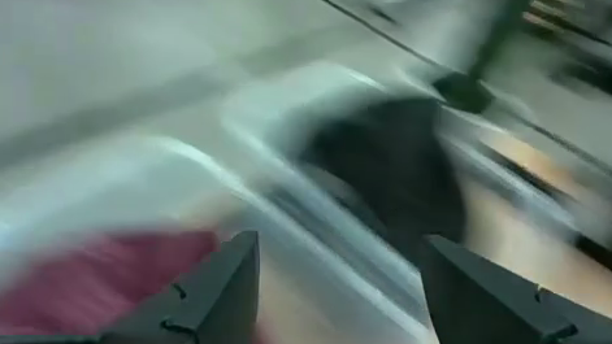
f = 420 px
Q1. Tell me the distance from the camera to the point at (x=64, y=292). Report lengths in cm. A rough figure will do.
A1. 24 centimeters

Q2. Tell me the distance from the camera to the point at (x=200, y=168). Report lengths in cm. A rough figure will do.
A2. 32 centimeters

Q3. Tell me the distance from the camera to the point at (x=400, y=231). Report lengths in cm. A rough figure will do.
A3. 42 centimeters

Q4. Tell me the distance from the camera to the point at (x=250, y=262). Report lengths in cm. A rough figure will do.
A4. 9 centimeters

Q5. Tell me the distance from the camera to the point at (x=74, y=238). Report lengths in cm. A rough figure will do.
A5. 27 centimeters

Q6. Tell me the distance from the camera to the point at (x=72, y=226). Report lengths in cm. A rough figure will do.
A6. 27 centimeters

